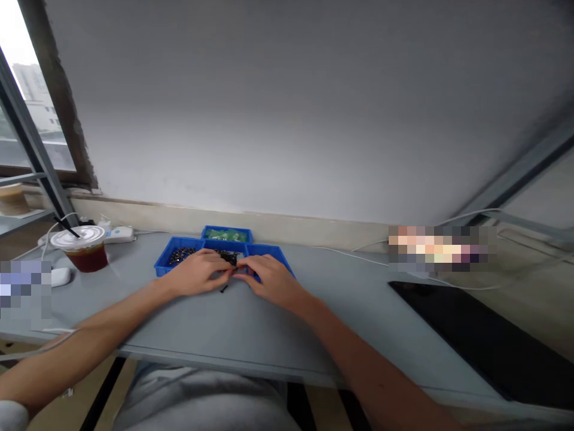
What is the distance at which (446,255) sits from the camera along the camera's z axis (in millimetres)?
685

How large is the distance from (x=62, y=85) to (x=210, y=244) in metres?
0.613

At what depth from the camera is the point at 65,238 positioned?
10.16 inches

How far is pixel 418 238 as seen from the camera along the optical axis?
69.3cm

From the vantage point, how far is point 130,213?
19.56 inches

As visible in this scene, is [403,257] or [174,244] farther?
[403,257]

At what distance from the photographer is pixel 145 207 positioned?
47.9cm

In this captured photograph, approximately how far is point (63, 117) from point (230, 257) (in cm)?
65.0

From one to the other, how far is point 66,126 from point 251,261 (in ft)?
2.059

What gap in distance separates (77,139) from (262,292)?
0.656 meters

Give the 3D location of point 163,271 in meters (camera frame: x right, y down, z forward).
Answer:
(-0.259, 0.164, 0.348)

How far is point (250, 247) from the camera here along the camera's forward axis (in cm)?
51.7

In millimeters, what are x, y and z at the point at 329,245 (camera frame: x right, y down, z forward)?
(120, 126, 699)

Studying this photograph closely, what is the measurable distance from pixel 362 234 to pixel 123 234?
72.3 centimetres

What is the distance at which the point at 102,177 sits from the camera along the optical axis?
0.406 metres

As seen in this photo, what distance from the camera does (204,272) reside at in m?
0.305

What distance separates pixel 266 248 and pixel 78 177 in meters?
0.632

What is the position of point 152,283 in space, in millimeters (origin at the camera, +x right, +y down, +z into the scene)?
(-227, 161, 273)

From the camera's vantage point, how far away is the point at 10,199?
0.960 ft
